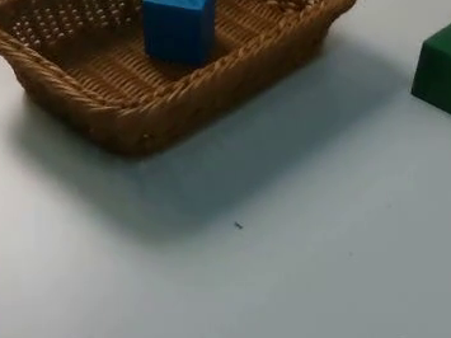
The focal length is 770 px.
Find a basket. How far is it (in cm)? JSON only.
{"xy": [122, 126], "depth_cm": 54.2}
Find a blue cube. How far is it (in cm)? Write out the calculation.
Pixel: (177, 18)
Endpoints: (142, 17), (213, 20)
Size in pixels = √((213 − 142)² + (20 − 17)²) = 71 px
Physical size ≈ 6.0 cm
Depth = focal length × physical size / size in pixels = 770 × 6.0 / 71 = 65.1 cm
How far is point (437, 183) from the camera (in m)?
0.59
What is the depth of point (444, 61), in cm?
63.3
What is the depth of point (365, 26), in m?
0.74
